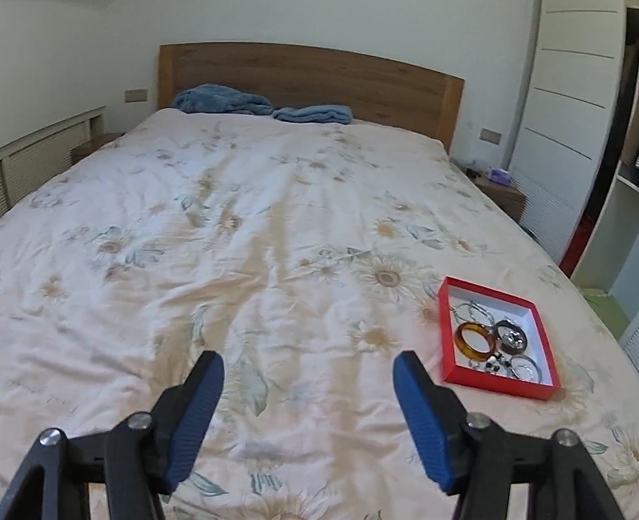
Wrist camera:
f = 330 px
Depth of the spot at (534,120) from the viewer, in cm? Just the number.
165.8
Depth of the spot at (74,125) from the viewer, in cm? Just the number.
145.8
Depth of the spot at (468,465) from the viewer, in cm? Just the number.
6.3
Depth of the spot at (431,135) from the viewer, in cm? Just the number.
189.5
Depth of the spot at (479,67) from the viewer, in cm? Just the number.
168.5
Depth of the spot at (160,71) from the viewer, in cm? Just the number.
160.6
